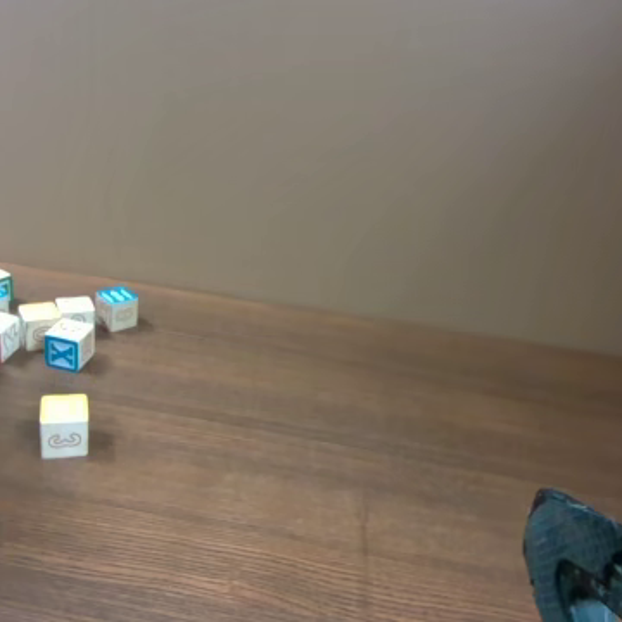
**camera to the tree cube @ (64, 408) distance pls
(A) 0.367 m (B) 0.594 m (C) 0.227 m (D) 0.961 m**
A

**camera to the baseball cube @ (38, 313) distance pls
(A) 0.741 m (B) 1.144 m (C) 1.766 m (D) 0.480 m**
D

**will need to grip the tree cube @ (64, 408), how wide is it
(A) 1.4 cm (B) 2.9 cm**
B

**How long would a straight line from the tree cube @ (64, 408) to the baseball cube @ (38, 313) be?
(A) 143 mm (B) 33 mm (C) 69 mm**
A

